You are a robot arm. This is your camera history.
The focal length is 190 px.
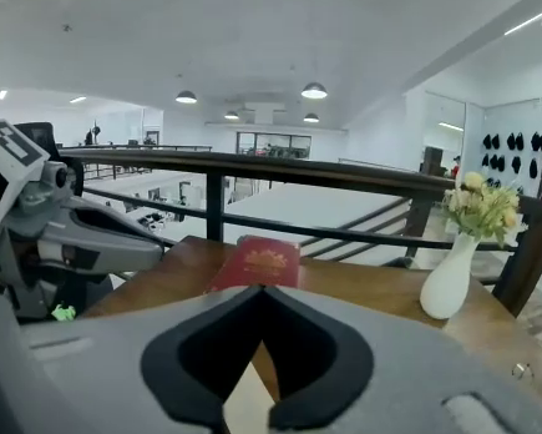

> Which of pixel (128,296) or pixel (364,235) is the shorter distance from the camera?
Pixel (128,296).
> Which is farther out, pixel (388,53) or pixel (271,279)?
Pixel (388,53).
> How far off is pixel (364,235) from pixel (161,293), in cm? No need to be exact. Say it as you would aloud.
Sixty-two centimetres.
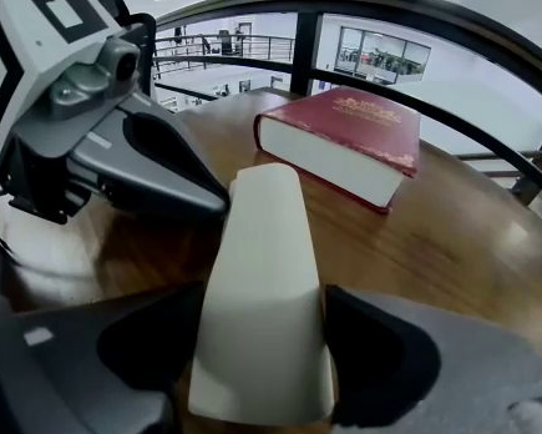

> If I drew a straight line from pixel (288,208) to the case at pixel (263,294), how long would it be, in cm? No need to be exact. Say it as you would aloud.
Five centimetres.
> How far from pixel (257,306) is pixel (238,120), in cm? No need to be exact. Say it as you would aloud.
Thirty centimetres.
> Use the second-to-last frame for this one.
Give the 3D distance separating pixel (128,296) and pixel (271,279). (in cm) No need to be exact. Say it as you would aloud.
Thirty-one centimetres.
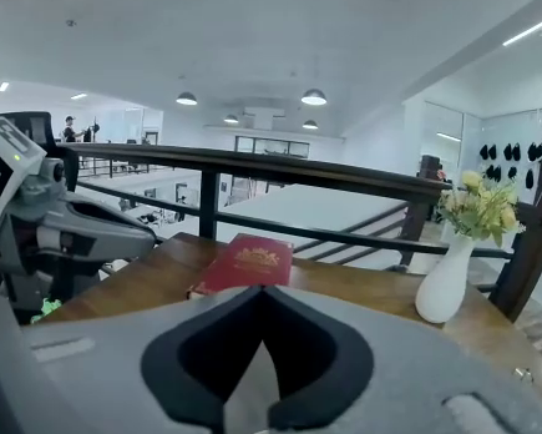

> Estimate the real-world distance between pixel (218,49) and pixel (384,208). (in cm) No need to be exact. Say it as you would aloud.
Four hundred seven centimetres.
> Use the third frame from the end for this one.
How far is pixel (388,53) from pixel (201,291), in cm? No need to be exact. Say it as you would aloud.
Three hundred fifty-six centimetres.
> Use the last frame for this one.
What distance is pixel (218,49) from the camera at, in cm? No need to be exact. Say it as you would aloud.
Two hundred eighty-one centimetres.
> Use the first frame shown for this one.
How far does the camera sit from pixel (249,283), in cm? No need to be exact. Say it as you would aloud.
Thirty-eight centimetres.
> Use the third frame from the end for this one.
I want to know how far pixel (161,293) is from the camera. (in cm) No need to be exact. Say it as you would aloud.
Thirty-seven centimetres.
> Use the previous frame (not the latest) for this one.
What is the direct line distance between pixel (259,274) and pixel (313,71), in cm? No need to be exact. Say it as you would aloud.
Fifty-five centimetres.
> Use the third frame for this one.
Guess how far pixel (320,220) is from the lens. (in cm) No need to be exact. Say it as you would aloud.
Two hundred three centimetres.
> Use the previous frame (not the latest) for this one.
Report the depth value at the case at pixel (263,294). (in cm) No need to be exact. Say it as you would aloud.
Nine centimetres.
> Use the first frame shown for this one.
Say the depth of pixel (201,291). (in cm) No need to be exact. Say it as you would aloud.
Forty centimetres.
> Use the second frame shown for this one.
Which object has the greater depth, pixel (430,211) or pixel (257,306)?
Pixel (430,211).
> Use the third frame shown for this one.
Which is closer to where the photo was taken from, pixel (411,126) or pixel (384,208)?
Pixel (384,208).
